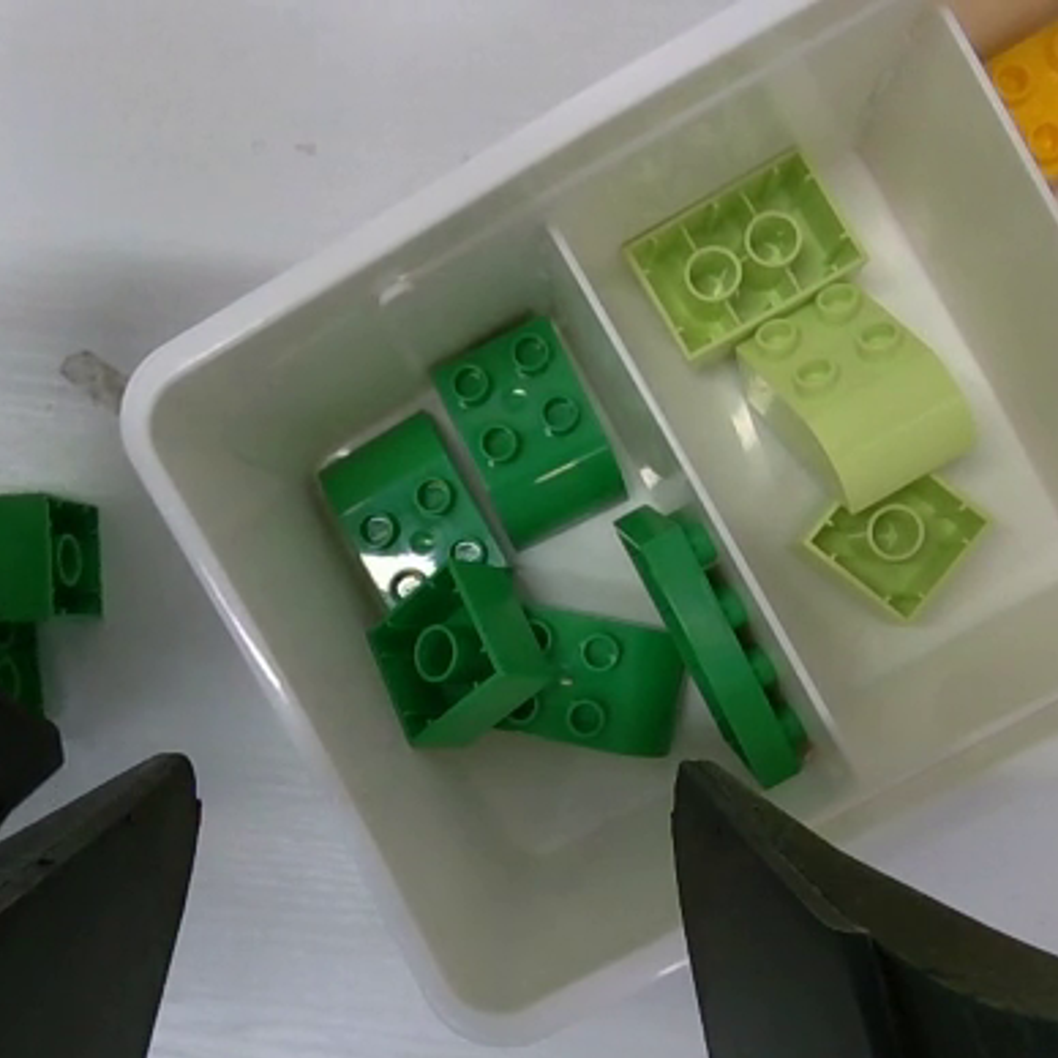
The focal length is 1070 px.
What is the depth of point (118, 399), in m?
0.289
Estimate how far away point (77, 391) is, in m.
0.290
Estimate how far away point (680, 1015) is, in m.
0.282
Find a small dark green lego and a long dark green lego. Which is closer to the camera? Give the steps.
Small dark green lego: at (516, 402), depth ≈ 25.5 cm
Long dark green lego: at (674, 552), depth ≈ 22.0 cm
Depths: 22.0 < 25.5
Closer to the camera: long dark green lego
